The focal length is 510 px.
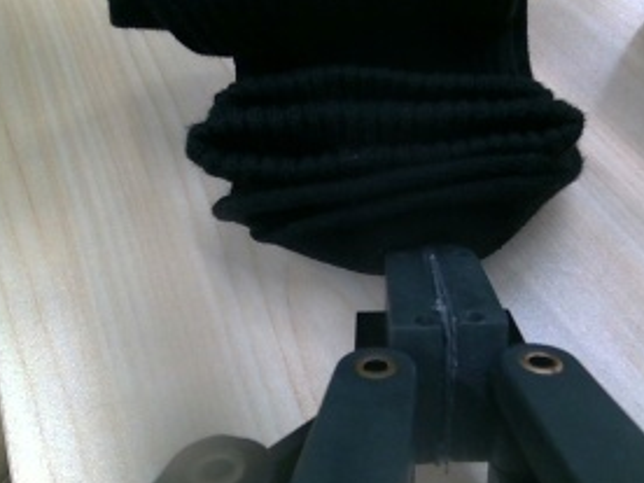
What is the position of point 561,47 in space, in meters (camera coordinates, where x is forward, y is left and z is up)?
(0.146, -0.072, 0.058)

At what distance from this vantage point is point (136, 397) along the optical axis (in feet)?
0.377

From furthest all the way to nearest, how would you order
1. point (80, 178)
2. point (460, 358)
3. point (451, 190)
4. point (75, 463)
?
point (80, 178), point (75, 463), point (451, 190), point (460, 358)

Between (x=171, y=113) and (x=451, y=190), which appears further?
(x=171, y=113)

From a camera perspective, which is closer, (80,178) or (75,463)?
(75,463)

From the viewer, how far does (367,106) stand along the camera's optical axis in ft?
0.284

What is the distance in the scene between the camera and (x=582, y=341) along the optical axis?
102 millimetres

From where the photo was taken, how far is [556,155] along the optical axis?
87 mm

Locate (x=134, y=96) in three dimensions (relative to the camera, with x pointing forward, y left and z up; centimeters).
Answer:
(16.6, 5.7, 4.5)

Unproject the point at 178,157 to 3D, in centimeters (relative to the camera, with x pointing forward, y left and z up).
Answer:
(14.9, 4.0, 2.4)

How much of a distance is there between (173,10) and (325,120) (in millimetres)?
32

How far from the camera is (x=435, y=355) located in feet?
0.210

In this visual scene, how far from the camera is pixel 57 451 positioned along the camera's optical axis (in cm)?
11.2

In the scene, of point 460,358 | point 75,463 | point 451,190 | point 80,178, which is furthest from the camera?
point 80,178

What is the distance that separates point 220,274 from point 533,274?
7.4 cm

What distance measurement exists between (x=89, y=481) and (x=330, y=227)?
73 millimetres

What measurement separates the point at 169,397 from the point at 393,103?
7.8cm

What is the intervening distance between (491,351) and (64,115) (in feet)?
0.505

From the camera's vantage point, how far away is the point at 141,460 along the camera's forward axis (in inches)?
4.23

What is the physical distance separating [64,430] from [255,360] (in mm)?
43

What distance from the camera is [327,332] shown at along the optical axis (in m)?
0.114

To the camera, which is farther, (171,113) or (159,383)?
(171,113)

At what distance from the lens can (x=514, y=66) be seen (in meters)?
0.092
